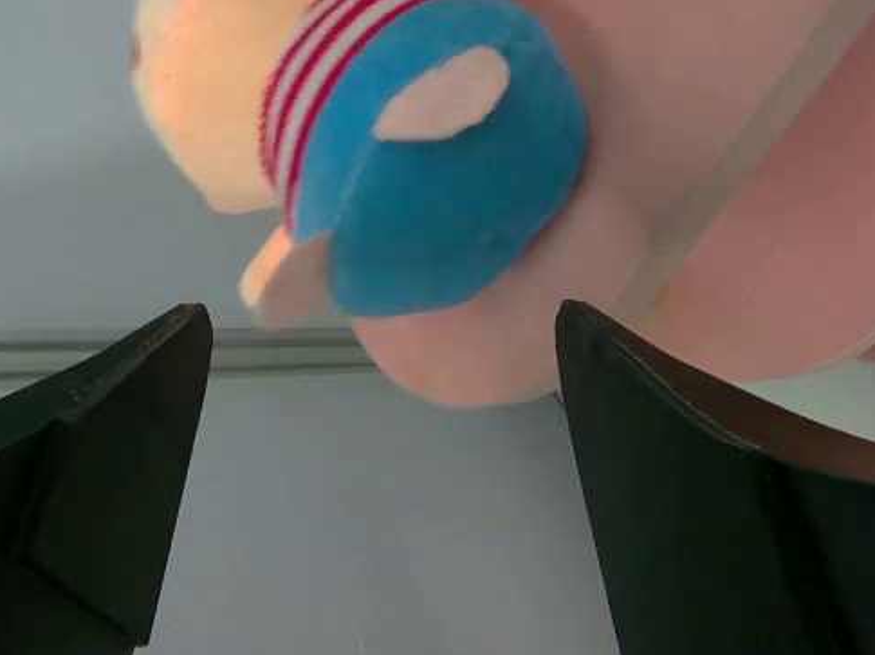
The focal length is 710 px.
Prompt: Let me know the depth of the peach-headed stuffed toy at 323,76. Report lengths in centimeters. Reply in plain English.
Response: From the viewpoint of this photo, the peach-headed stuffed toy at 323,76 is 17 centimetres away.

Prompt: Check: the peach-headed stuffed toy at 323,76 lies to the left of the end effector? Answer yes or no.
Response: Yes

